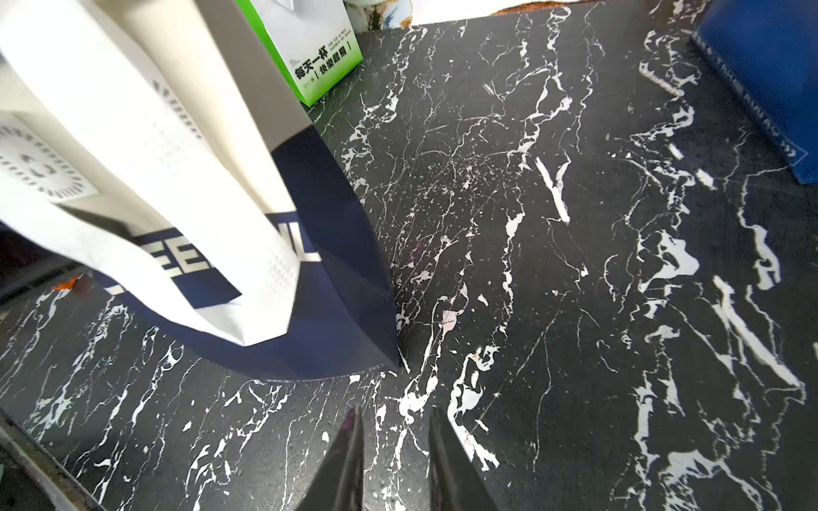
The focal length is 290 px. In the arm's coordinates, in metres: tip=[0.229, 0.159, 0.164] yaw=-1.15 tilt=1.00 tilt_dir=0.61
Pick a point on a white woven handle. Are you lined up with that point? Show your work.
White woven handle: pixel (64, 48)
Spot straight below the gripper: (453, 427)
Error right in the picture ≈ -0.051 m
Error up in the picture ≈ 0.067 m
Picture right, in the arm's axes = (cos(yaw), sin(yaw)) = (cos(-1.15), sin(-1.15)) = (0.408, -0.913)
Picture up, in the arm's axes = (-sin(yaw), cos(yaw)) = (0.913, 0.408)
Move = error right × picture right + error up × picture up = -0.051 × (0.408, -0.913) + 0.067 × (0.913, 0.408) = (0.040, 0.074) m
New position = tip + move = (0.229, 0.159) + (0.040, 0.074) = (0.269, 0.233) m
Length of the move = √(0.040² + 0.074²) = 0.084 m
Lined up (within 0.02 m)? 0.084 ≥ 0.02, so no
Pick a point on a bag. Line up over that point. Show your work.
Bag: pixel (243, 254)
Spot straight below the gripper: (453, 427)
Error right in the picture ≈ -0.044 m
Error up in the picture ≈ 0.046 m
Picture right, in the arm's axes = (cos(yaw), sin(yaw)) = (cos(-1.15), sin(-1.15)) = (0.408, -0.913)
Picture up, in the arm's axes = (-sin(yaw), cos(yaw)) = (0.913, 0.408)
Move = error right × picture right + error up × picture up = -0.044 × (0.408, -0.913) + 0.046 × (0.913, 0.408) = (0.024, 0.059) m
New position = tip + move = (0.229, 0.159) + (0.024, 0.059) = (0.253, 0.218) m
Length of the move = √(0.024² + 0.059²) = 0.064 m
Lined up already (within 0.02 m)? 0.064 ≥ 0.02, so no
